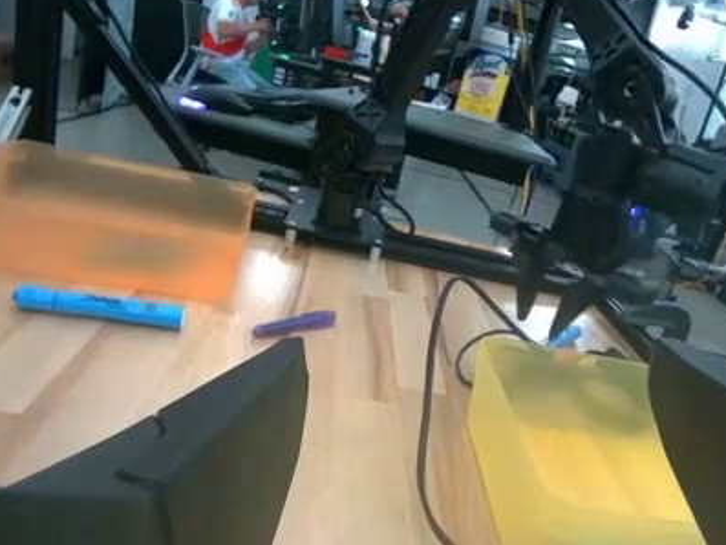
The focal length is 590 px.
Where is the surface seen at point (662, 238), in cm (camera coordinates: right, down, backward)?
(28.1, -3.2, -52.6)

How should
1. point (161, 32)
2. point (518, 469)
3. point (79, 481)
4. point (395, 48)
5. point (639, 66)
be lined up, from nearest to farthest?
point (79, 481) < point (518, 469) < point (639, 66) < point (395, 48) < point (161, 32)

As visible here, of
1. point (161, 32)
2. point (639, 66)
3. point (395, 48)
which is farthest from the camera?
point (161, 32)

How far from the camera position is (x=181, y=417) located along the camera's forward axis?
75 mm

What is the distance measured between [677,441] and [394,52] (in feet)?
2.105

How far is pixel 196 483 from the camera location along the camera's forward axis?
2.57 inches

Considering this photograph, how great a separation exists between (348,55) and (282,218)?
11.134 ft

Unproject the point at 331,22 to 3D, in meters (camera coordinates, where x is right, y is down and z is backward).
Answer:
(-0.196, -1.662, -3.943)

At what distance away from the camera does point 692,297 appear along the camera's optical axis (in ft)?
13.467

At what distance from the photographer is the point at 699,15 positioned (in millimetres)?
4641

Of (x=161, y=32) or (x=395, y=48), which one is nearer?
(x=395, y=48)

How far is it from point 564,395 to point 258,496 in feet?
1.394

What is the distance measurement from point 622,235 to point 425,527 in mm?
325

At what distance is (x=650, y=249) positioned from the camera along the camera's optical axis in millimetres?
520

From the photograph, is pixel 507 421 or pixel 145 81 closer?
pixel 507 421

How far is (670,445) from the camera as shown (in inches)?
3.68

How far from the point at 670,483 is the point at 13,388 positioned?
455mm

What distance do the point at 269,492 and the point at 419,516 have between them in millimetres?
291

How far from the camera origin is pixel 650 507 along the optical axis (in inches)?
15.58

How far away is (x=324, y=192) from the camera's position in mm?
758

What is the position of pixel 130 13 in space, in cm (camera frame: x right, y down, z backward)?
(-195.1, -219.9, -518.8)

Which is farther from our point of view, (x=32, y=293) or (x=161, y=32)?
(x=161, y=32)

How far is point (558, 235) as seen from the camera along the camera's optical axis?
1.834 feet
